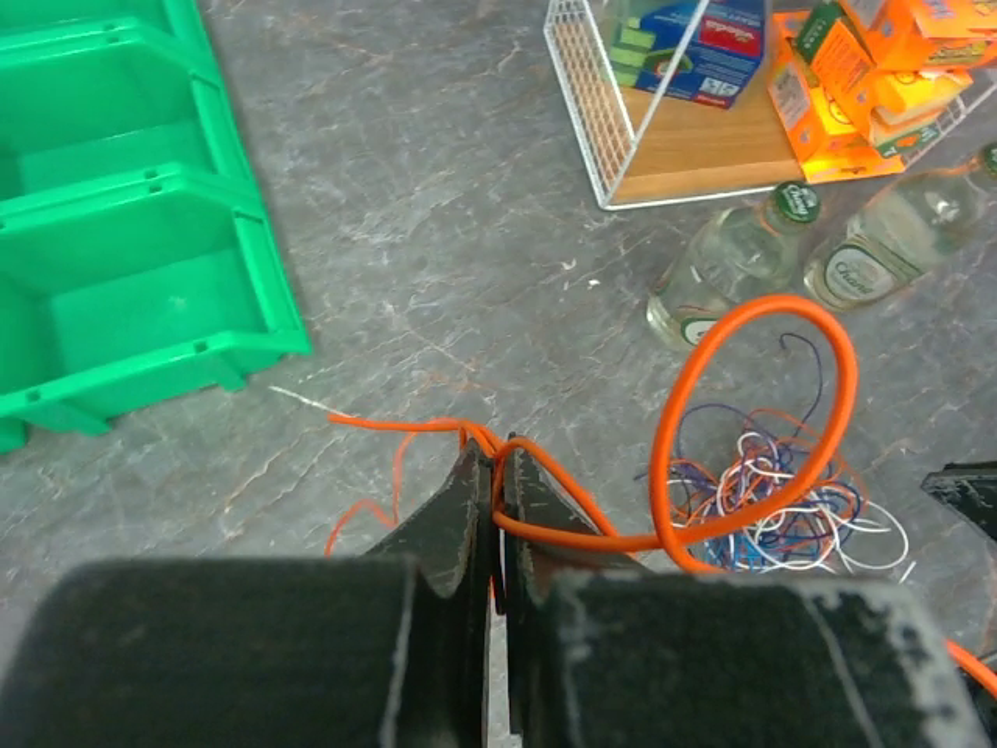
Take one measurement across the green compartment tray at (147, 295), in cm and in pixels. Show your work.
True span ≈ 13.2 cm
Edge pixels: (89, 196), (156, 401)
Apparent span = √((156 - 89)² + (401 - 196)²) = 216 px
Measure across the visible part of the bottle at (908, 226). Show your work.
True span ≈ 6.3 cm
Edge pixels: (884, 189), (934, 266)
Apparent span = √((934 - 884)² + (266 - 189)²) = 92 px
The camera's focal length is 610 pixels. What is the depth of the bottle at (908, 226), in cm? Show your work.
Distance from the camera = focal length × true span / apparent span = 610 × 6.3 / 92 = 41.8 cm
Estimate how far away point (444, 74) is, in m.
0.53
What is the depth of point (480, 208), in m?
0.49
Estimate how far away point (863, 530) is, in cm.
45.2
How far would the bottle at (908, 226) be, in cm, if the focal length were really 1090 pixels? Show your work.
Distance from the camera = focal length × true span / apparent span = 1090 × 6.3 / 92 = 74.6 cm
